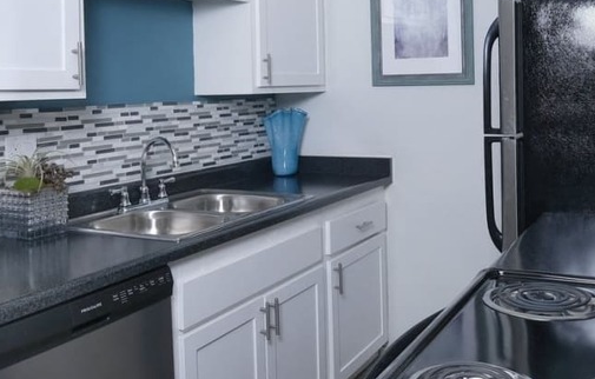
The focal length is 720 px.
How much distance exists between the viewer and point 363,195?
315 cm

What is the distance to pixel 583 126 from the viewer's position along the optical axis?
7.12 ft

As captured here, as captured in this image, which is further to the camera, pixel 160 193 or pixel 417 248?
pixel 417 248

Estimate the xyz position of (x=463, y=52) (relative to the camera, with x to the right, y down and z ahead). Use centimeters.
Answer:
(72, -60, 315)

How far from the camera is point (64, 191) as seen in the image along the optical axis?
211cm

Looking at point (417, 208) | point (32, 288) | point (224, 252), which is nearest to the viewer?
point (32, 288)

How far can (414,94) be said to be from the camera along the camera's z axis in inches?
130

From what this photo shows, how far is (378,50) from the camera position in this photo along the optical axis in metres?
3.33

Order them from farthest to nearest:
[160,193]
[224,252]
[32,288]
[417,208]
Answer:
[417,208], [160,193], [224,252], [32,288]

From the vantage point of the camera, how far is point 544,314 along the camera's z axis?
125 centimetres

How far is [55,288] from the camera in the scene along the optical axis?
152 centimetres

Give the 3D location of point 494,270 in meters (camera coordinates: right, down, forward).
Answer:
(0.42, 0.17, 1.53)

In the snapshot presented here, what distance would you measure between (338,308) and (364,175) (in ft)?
2.45

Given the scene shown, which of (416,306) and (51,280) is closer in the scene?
(51,280)

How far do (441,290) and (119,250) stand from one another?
1863 mm

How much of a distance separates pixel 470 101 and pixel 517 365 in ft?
7.46

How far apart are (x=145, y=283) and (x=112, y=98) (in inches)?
39.8

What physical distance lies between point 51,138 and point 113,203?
34 cm

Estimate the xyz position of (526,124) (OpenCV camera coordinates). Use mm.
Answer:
(708, -203, 2248)

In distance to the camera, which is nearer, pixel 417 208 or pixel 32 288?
pixel 32 288

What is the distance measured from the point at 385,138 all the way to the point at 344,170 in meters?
0.25

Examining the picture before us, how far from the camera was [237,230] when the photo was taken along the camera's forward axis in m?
2.16

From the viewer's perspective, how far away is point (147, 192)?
2.65 m
